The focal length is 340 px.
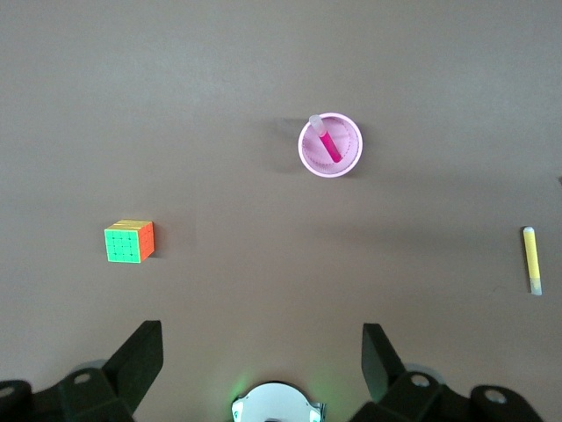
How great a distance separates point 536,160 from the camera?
1.828 ft

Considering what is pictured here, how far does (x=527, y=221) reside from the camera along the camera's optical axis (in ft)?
1.92

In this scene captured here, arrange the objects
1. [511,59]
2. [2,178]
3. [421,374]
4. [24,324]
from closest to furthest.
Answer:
[421,374] < [511,59] < [2,178] < [24,324]

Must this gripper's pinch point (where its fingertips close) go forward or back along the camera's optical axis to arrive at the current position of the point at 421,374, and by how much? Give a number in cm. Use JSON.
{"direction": "back", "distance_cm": 5.7}

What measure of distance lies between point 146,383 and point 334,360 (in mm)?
610

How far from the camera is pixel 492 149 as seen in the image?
557mm

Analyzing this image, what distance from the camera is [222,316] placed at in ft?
2.19

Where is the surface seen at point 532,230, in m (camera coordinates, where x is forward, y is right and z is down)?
(0.580, 0.428, 0.028)

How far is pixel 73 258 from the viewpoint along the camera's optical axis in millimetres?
652

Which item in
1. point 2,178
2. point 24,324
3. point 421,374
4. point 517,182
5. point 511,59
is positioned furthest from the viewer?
point 24,324

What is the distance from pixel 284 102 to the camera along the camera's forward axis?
556 mm

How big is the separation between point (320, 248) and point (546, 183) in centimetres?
39.4

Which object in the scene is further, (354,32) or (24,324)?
(24,324)

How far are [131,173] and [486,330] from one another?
721mm

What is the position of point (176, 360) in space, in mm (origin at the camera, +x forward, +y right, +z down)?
(702, -223, 303)

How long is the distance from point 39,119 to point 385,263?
0.66m

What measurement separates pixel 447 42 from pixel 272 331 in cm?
58.5

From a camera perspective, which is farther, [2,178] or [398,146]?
[2,178]

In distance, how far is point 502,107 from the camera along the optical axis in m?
0.54

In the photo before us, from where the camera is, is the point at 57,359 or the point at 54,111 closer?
the point at 54,111

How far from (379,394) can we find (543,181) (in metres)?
0.61

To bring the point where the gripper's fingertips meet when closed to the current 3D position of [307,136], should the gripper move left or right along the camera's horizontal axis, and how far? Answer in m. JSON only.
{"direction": "right", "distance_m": 0.051}

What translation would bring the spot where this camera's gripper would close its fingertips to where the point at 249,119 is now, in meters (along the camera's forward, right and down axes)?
(0.402, -0.046, -0.221)

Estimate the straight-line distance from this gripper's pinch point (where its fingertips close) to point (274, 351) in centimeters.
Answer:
55.9

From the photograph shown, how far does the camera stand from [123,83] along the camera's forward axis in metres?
0.56

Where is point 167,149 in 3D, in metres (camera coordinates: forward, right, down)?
(0.588, -0.201, -0.112)

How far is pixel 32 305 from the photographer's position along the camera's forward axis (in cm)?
68.6
